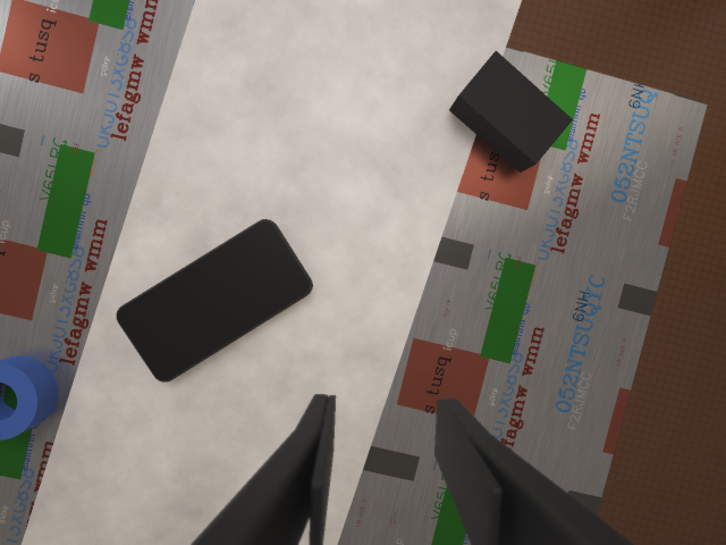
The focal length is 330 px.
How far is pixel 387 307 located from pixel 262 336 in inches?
4.46

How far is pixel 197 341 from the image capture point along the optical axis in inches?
11.07

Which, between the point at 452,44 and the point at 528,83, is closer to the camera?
the point at 528,83

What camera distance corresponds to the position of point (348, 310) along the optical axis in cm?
29.3

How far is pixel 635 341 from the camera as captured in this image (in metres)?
0.31

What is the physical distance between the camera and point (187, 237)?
0.29m

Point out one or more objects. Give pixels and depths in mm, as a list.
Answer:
- phone (214, 300): 281 mm
- block (509, 114): 267 mm

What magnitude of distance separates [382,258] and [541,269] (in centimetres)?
14.5

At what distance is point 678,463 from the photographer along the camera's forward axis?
41.93 inches

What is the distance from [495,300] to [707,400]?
1305 millimetres

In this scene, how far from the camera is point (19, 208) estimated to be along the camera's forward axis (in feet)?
0.92

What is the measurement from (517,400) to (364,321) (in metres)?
0.16

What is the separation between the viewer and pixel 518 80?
0.27 meters

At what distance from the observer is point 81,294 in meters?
0.28

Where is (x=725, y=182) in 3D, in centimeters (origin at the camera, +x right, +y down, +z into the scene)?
(114.1, -28.4, 104.1)

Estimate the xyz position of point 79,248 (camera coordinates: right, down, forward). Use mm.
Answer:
(-243, -21, 284)
